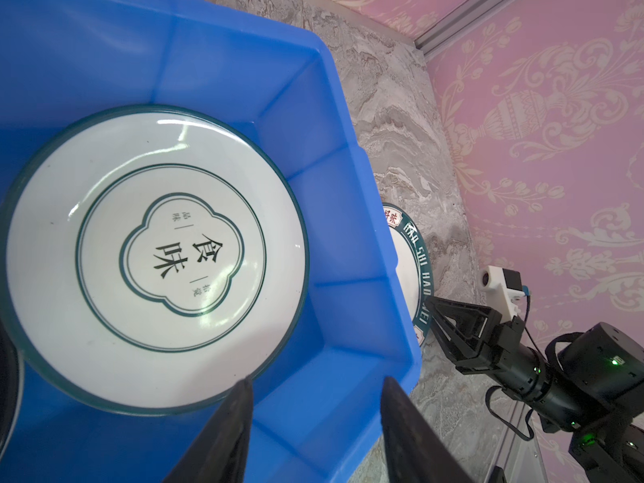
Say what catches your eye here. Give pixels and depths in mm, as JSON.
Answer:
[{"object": "white black-ringed plate", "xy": [151, 259], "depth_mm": 168}]

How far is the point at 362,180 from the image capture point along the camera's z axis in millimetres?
196

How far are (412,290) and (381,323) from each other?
0.615 ft

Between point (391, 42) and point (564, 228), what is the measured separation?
1.481 feet

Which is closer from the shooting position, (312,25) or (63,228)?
(63,228)

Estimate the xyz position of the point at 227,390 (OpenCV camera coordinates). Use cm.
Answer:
(-6.1, 8.9, 17.5)

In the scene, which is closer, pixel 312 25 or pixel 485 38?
pixel 312 25

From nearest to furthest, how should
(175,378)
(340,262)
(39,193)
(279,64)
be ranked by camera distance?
(39,193) → (175,378) → (279,64) → (340,262)

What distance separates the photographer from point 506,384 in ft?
1.096

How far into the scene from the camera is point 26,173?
0.128m

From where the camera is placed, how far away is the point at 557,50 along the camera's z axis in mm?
462

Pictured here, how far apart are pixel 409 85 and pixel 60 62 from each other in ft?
1.622

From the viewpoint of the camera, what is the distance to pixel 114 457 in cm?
15.5

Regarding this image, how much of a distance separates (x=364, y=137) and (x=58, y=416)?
376mm

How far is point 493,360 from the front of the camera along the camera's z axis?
1.045ft

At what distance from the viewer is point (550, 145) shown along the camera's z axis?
1.633 feet

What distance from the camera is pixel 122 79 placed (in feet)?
0.473

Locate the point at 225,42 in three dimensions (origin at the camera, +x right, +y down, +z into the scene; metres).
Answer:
(-0.054, -0.103, 0.148)
